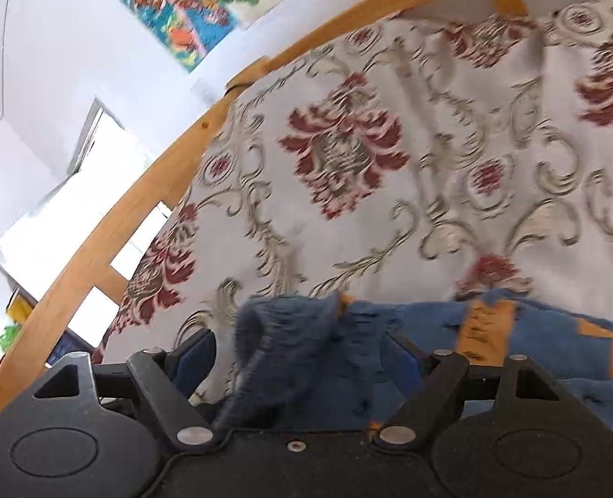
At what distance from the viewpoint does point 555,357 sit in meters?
0.160

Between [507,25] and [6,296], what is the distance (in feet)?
7.391

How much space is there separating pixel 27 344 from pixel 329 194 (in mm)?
464

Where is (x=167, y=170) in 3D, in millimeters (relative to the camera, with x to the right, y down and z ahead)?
(-241, -137, 558)

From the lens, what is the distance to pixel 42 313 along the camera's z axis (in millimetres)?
384

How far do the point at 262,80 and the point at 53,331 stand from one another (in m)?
0.511

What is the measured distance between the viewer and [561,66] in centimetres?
25.1

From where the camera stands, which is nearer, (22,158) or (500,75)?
(500,75)

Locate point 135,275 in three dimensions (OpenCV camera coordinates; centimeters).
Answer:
(-21.5, 3.3, 40.0)

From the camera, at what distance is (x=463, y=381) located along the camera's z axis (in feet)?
0.259

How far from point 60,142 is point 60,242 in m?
0.530

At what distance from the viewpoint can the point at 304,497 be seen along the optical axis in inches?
1.60

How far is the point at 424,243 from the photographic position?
12.11 inches

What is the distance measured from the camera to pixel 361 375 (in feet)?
0.807

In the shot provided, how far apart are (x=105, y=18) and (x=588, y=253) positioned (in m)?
1.191

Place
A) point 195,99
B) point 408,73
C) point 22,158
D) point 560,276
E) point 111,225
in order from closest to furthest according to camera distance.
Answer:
1. point 560,276
2. point 408,73
3. point 111,225
4. point 195,99
5. point 22,158

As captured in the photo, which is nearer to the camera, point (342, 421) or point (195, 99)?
point (342, 421)

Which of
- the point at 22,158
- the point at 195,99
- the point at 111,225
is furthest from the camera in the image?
the point at 22,158

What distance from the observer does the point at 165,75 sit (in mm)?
849

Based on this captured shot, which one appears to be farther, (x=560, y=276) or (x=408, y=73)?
(x=408, y=73)

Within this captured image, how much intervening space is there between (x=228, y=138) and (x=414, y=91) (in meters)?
0.291

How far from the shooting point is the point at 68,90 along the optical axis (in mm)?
1063

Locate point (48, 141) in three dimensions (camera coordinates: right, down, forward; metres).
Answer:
(-1.413, -0.596, 1.443)
